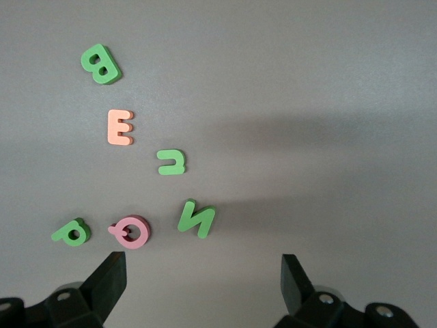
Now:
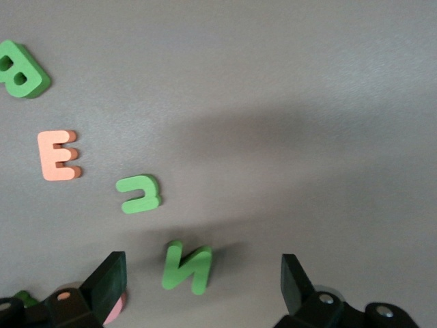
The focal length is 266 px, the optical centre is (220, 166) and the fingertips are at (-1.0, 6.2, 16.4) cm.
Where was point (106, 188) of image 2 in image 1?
[148, 154]
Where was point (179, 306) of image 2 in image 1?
[186, 245]
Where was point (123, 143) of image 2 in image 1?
[165, 125]
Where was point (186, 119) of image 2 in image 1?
[212, 115]
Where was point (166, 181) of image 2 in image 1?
[191, 156]
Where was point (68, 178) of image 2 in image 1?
[124, 144]
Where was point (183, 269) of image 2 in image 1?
[193, 219]
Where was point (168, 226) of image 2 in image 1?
[188, 188]
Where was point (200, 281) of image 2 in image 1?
[204, 229]
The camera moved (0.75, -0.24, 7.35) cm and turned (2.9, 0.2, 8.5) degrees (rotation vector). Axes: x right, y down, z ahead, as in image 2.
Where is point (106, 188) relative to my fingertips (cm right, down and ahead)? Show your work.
Same point in image 1: (148, 154)
Lens distortion: small
Without the rotation = (148, 154) rotated by (-2.9, -0.2, -8.5) degrees = (147, 178)
Disparity in x = 147 - 106 = 41 px
Pixels from centre = 147 - 220 = -73 px
Depth = (focal length * move right - pixels from centre * move ahead) / disparity = (266 * 0.75 - (-73) * 7.35) / 41 = (199.5 - (-536.55)) / 41 = 736.05 / 41 = 18.0 cm
Right of the camera = (x - centre x) * depth / focal length = (106 - 220) * 18.0 / 266 = -7.7 cm
Down from the camera = (y - centre y) * depth / focal length = (188 - 166) * 18.0 / 266 = 1.5 cm
From the fingertips = (right, down, depth) - fingertips = (-7.7, 1.5, 18.0) - (-1.0, 6.2, 16.4) = (-6.7, -4.7, 1.6) cm
Would the fingertips close on that exact spot? no
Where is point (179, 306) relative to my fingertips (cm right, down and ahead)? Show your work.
Same point in image 1: (186, 245)
Lens distortion: small
Without the rotation = (186, 245) rotated by (-2.9, -0.2, -8.5) degrees = (198, 264)
Disparity in y = 264 - 306 = -42 px
Pixels from centre = 264 - 166 = 98 px
Depth = (focal length * move down - pixels from centre * move ahead) / disparity = (266 * (-0.24) - 98 * 7.35) / (-42) = (-63.84 - 720.3) / (-42) = -784.14 / (-42) = 18.7 cm
Right of the camera = (x - centre x) * depth / focal length = (179 - 220) * 18.7 / 266 = -2.9 cm
Down from the camera = (y - centre y) * depth / focal length = (306 - 166) * 18.7 / 266 = 9.8 cm
From the fingertips = (right, down, depth) - fingertips = (-2.9, 9.8, 18.7) - (-1.0, 6.2, 16.4) = (-1.9, 3.6, 2.3) cm
Would the fingertips close on that exact spot? no
